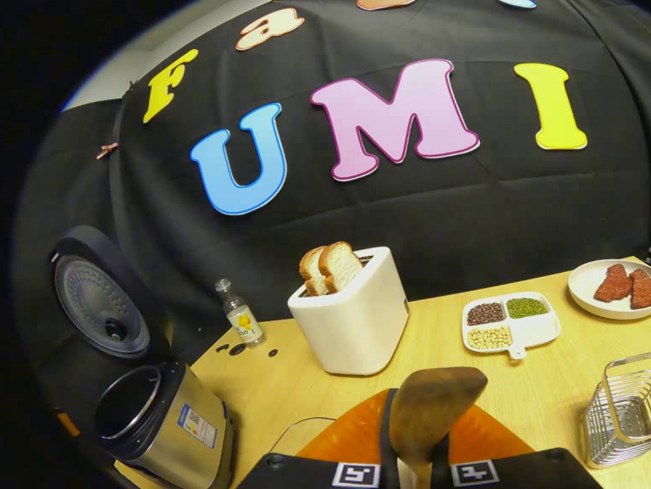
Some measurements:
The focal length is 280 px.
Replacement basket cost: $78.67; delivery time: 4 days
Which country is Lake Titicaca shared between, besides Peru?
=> Lake Titicaca is shared between Peru and Bolivia.
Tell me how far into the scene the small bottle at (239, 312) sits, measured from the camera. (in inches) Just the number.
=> 24
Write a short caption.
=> A robot gripper works at a kitchen-style table beneath bright, colorful letters.
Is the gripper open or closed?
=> Closed on a brown utensil.
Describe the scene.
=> A wooden table holds a white toaster with bread, a small bottle, a divided dish of beans, a plate of reddish-brown food and a wire basket. An open rice cooker stands at the left, and colorful letters hang on a black cloth behind. An orange-fingered gripper in front holds a brown wooden-looking utensil.
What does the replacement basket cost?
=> The replacement basket costs $78.67.
